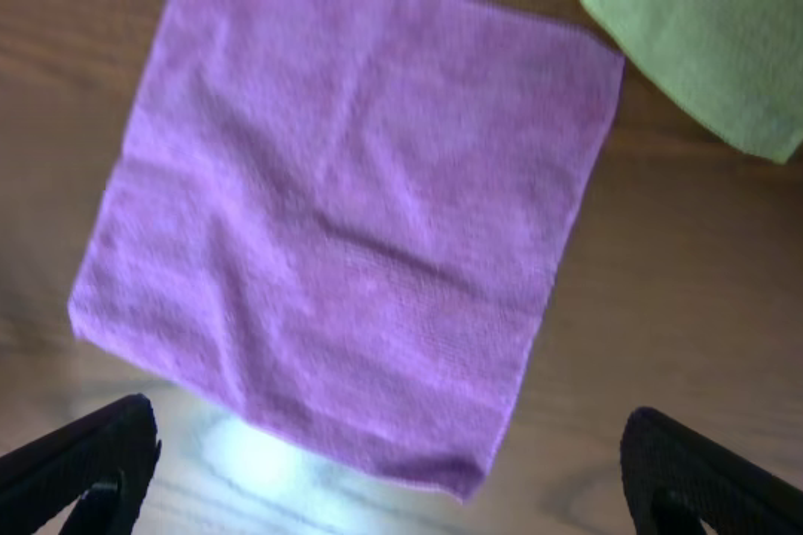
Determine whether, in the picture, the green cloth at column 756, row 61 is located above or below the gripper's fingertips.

In the picture, the green cloth at column 756, row 61 is above the gripper's fingertips.

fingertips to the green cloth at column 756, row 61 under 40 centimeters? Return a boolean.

True

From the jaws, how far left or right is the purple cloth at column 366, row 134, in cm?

From here, 1.4 centimeters to the left.

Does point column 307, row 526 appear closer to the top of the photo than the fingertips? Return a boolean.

False.

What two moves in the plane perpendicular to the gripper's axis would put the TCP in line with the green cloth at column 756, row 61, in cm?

You'd move 20.0 centimeters to the right and 6.4 centimeters up.

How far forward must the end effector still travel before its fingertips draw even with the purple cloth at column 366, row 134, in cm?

23.6 centimeters or so.

